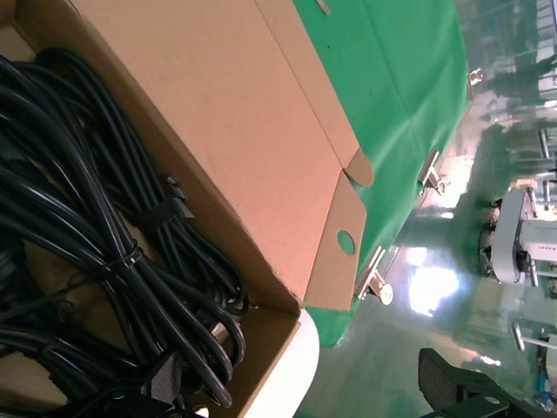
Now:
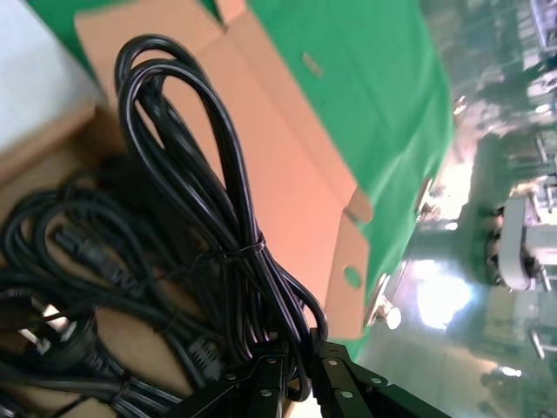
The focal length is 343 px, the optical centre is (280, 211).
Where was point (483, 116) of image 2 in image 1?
[490, 107]
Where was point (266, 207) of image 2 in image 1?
[252, 147]
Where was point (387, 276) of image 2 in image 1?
[382, 250]
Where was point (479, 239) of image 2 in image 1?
[474, 229]
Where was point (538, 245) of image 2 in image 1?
[532, 239]
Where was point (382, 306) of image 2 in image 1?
[376, 280]
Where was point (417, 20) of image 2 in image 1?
out of view
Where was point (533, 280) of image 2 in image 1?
[522, 274]
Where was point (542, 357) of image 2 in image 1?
[522, 349]
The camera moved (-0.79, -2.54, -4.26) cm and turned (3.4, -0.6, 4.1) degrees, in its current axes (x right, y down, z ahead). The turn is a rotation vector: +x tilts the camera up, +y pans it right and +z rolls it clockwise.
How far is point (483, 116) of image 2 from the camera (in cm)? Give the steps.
Match in image 1: (490, 107)
Lens distortion: small
With the camera's turn undone = (490, 107) rotated by (-3.4, 0.6, -4.1) degrees = (484, 114)
Shift in y = 114 - 116 = -2 px, too small to triangulate
Depth by eye ≈ 363.9 cm
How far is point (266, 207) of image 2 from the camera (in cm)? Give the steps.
Match in image 1: (252, 147)
Lens distortion: small
With the camera's turn undone = (252, 147) rotated by (-3.4, 0.6, -4.1) degrees = (252, 170)
Shift in y = 170 - 207 = -37 px
Pixels from centre = 170 - 211 = -41 px
Depth = (focal length * move down - pixels from centre * move ahead) / shift = (343 * (-2.54) - (-41) * (-4.26)) / (-37) = (-871.22 - 174.66) / (-37) = -1045.88 / (-37) = 28.3 cm
